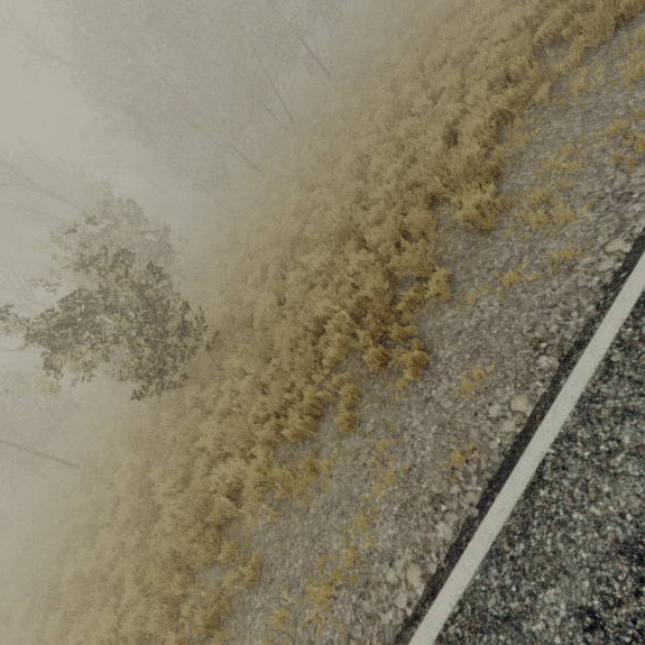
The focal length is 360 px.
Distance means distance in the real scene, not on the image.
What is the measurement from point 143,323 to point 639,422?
32.6 feet

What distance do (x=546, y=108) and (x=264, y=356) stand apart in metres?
7.06

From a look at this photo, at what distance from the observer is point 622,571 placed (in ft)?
7.84

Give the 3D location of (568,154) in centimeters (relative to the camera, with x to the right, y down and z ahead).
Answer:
(342, -234, 513)

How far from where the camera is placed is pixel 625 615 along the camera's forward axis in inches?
89.2

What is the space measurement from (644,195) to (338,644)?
576cm

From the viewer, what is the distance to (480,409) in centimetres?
395

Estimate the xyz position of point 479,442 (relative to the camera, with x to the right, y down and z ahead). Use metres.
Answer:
(1.64, 1.26, 3.74)

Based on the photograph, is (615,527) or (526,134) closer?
(615,527)

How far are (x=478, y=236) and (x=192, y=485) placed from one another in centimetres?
674

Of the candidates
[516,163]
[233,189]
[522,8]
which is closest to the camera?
[516,163]

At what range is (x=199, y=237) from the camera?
2440 centimetres

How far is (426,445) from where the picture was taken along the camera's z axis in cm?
416

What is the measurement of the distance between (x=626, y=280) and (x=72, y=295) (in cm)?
1007

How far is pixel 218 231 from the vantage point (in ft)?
63.2

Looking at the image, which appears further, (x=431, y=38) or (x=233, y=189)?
(x=233, y=189)

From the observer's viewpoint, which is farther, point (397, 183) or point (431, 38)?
point (431, 38)

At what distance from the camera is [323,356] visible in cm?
686

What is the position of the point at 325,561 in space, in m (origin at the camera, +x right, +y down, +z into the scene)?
(0.04, 2.89, 4.25)

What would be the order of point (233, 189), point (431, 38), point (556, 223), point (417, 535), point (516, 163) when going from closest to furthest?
1. point (417, 535)
2. point (556, 223)
3. point (516, 163)
4. point (431, 38)
5. point (233, 189)

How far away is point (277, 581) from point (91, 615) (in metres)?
5.02

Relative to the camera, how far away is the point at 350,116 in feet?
41.6

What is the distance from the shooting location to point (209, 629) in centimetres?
475
